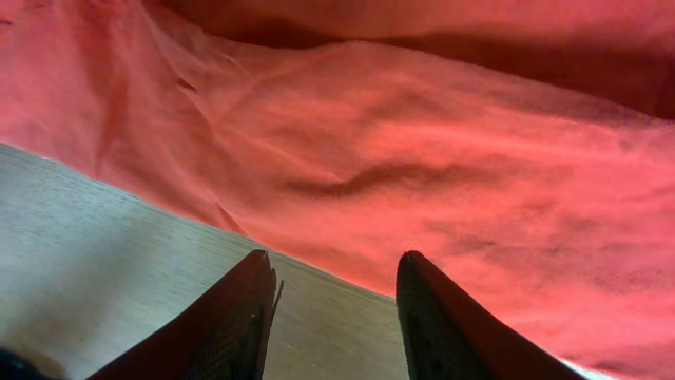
Who's farther from the camera here, the point at (313, 322) or the point at (543, 140)?
The point at (313, 322) is the more distant one.
Which one is closer up, the point at (358, 330) or the point at (129, 293)?
Looks like the point at (358, 330).
Which sits further from the lens, the point at (193, 45) or the point at (99, 146)?
I'd go with the point at (99, 146).
How far off is the point at (313, 322) from the point at (543, 140)? No need to be exact.
It comes to 0.16 m.
Camera-to-point at (34, 350) range? No need to be exact.
0.34 m from the camera.
